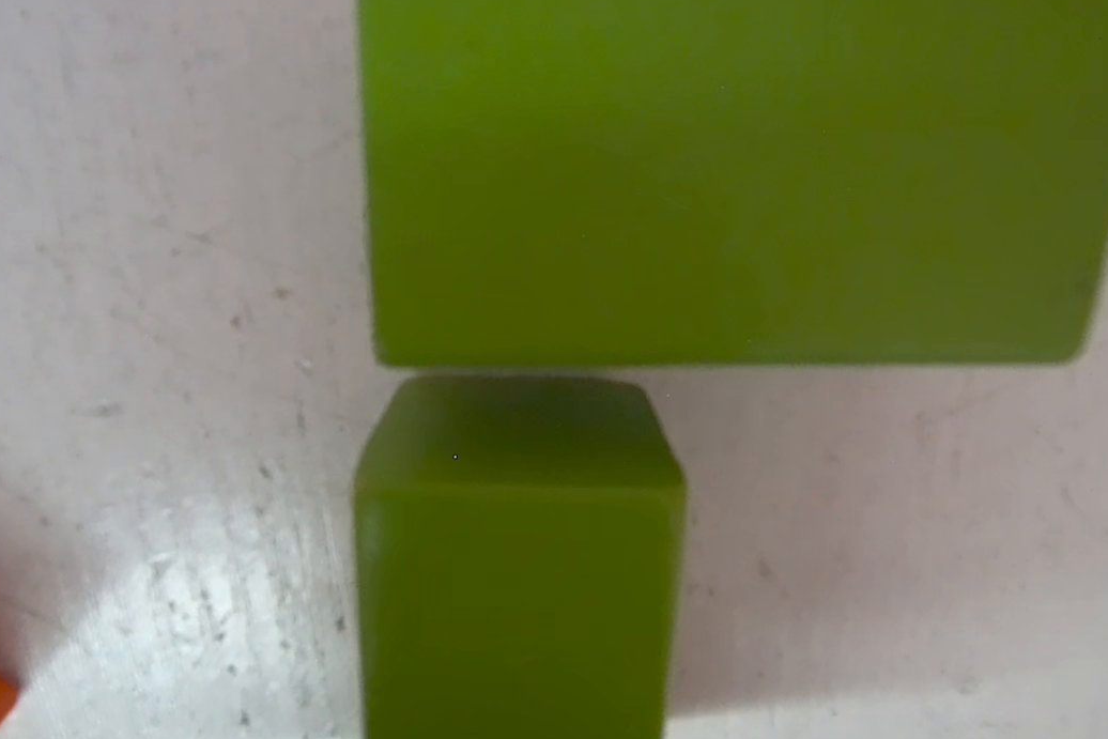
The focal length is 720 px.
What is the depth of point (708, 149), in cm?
5.5
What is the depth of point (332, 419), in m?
0.091
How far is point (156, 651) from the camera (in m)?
0.100
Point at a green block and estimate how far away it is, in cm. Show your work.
Position in the image: (513, 695)
Edge pixels: (361, 698), (665, 703)
Size in the image = √((665 − 361)² + (703 − 698)²) = 304 px
Physical size ≈ 3.0 cm
Distance = focal length × physical size ÷ size in the image = 720 × 3.0 ÷ 304 = 7.1 cm
